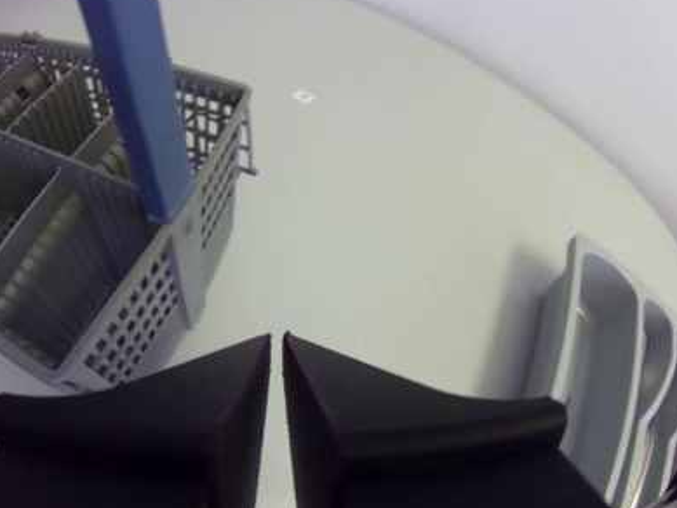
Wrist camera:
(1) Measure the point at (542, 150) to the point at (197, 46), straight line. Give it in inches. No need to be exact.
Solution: 16 inches
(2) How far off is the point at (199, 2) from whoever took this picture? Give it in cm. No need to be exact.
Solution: 42 centimeters
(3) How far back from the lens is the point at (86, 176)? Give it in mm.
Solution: 131 millimeters
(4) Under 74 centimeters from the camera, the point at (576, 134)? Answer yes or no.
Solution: yes
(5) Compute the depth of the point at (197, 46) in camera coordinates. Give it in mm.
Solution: 368 millimeters
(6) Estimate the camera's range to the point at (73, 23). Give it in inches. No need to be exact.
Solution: 14 inches
